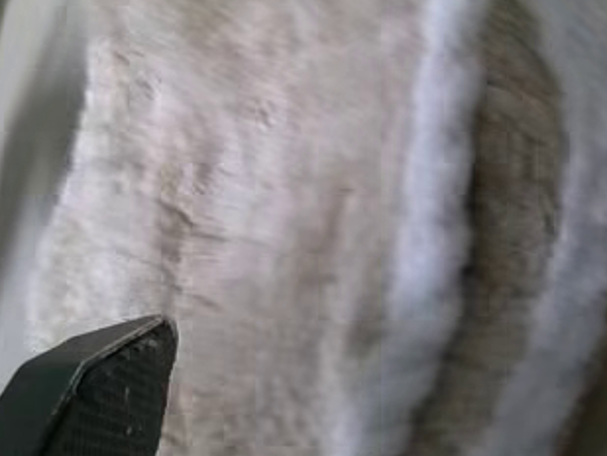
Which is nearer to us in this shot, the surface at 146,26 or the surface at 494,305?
the surface at 494,305
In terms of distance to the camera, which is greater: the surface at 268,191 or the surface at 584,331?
the surface at 268,191
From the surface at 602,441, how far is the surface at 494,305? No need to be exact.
roughly 1 inch
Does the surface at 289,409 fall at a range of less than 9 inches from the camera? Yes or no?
yes
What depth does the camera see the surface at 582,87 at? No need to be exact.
roughly 4 inches
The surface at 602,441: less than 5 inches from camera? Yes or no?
yes
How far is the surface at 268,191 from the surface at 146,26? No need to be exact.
roughly 2 inches
